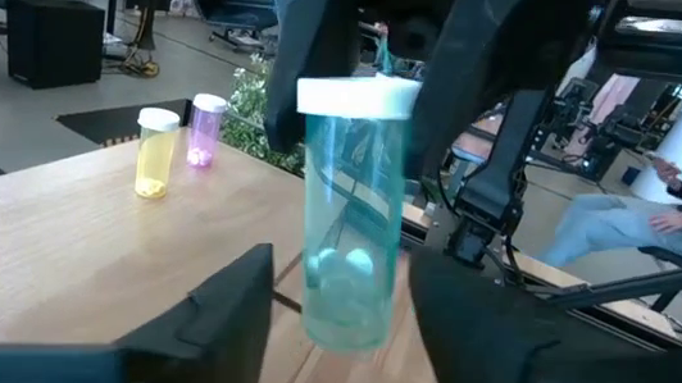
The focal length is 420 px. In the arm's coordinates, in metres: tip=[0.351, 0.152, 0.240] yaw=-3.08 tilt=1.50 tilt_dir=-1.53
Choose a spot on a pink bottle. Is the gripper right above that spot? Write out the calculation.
Pink bottle: at (210, 105)
Going straight down, the gripper lands at: (350, 265)
Gap right in the image ≈ -0.088 m
Gap up in the image ≈ 0.259 m
Image right, in the arm's axes = (cos(yaw), sin(yaw)) = (cos(-3.08), sin(-3.08)) = (-0.998, -0.062)
Image up, in the arm's axes = (-sin(yaw), cos(yaw)) = (0.062, -0.998)
Move = gap right × image right + gap up × image up = -0.088 × (-0.998, -0.062) + 0.259 × (0.062, -0.998) = (0.104, -0.253) m
Goal = tip + move = (0.351, 0.152) + (0.104, -0.253) = (0.455, -0.101) m
Distance to move = √(0.104² + (-0.253)²) = 0.274 m
Lined up (within 0.02 m)? 0.274 ≥ 0.02, so no
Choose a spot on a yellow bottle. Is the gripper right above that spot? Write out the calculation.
Yellow bottle: at (159, 121)
Going straight down, the gripper lands at: (350, 265)
Gap right in the image ≈ -0.109 m
Gap up in the image ≈ 0.188 m
Image right, in the arm's axes = (cos(yaw), sin(yaw)) = (cos(-3.08), sin(-3.08)) = (-0.998, -0.062)
Image up, in the arm's axes = (-sin(yaw), cos(yaw)) = (0.062, -0.998)
Move = gap right × image right + gap up × image up = -0.109 × (-0.998, -0.062) + 0.188 × (0.062, -0.998) = (0.120, -0.181) m
Goal = tip + move = (0.351, 0.152) + (0.120, -0.181) = (0.471, -0.029) m
Distance to move = √(0.120² + (-0.181)²) = 0.217 m
Lined up (within 0.02 m)? 0.217 ≥ 0.02, so no
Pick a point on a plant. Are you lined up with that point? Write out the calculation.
Plant: at (241, 131)
Going straight down, the gripper lands at: (350, 265)
Gap right in the image ≈ -0.074 m
Gap up in the image ≈ 0.426 m
Image right, in the arm's axes = (cos(yaw), sin(yaw)) = (cos(-3.08), sin(-3.08)) = (-0.998, -0.062)
Image up, in the arm's axes = (-sin(yaw), cos(yaw)) = (0.062, -0.998)
Move = gap right × image right + gap up × image up = -0.074 × (-0.998, -0.062) + 0.426 × (0.062, -0.998) = (0.100, -0.421) m
Goal = tip + move = (0.351, 0.152) + (0.100, -0.421) = (0.451, -0.269) m
Distance to move = √(0.100² + (-0.421)²) = 0.433 m
Lined up (within 0.02 m)? 0.433 ≥ 0.02, so no
